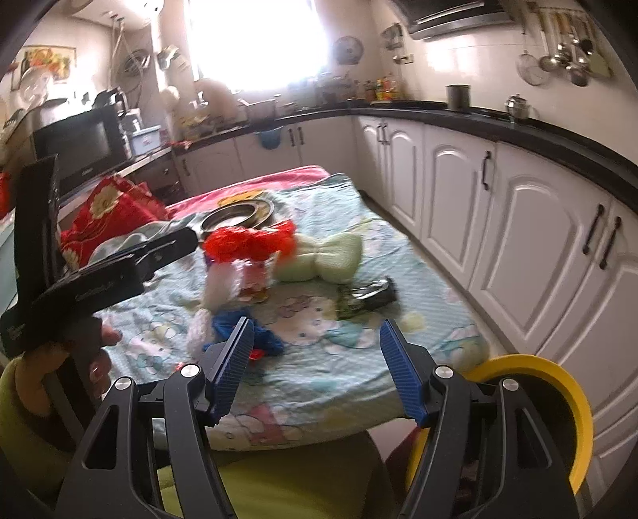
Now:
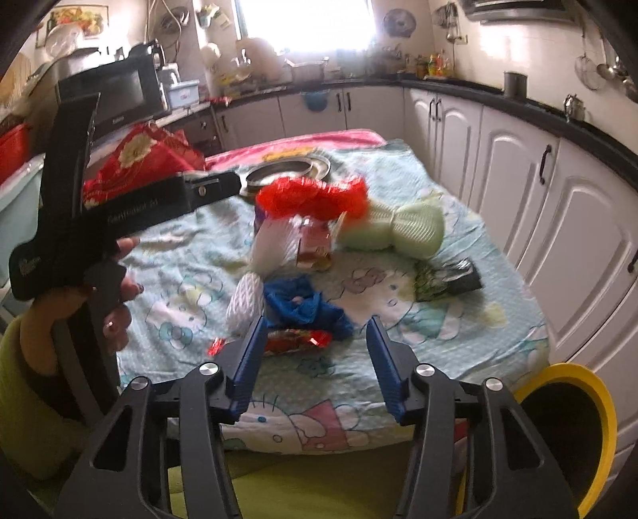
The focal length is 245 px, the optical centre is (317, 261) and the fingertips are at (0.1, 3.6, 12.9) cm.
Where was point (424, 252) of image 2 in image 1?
[342, 277]
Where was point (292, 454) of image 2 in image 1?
[244, 450]
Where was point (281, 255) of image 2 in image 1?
[227, 293]
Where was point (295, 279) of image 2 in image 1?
[236, 311]
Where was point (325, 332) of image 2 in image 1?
[259, 350]
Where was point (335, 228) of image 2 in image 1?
[270, 265]
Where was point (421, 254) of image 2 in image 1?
[339, 279]
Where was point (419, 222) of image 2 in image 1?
[339, 252]
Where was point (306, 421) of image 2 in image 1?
[250, 420]
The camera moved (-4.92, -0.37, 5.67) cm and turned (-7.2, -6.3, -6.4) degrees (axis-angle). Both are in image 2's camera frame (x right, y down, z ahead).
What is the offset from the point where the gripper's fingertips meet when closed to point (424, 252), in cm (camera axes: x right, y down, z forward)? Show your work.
In image 1: (342, 277)
Lens distortion: too large to triangulate
Estimated depth ≈ 24.1 cm
Right of the camera ≈ 11.3 cm
Down from the camera ≈ -1.0 cm
From the fingertips = (right, down, depth) - fingertips = (11.3, -1.0, 24.1) - (0.1, 3.6, 12.9) = (11.2, -4.6, 11.2) cm
If I closed now, would that point be between the fingertips? no
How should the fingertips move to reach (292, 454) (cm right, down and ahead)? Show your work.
In image 1: (244, 450)
Lens distortion: too large to triangulate
Estimated depth ≈ 15.4 cm
Right of the camera ≈ -2.1 cm
Down from the camera ≈ 15.7 cm
From the fingertips = (right, down, depth) - fingertips = (-2.1, 15.7, 15.4) - (0.1, 3.6, 12.9) = (-2.2, 12.1, 2.5) cm
If I closed now, would that point be between the fingertips? no
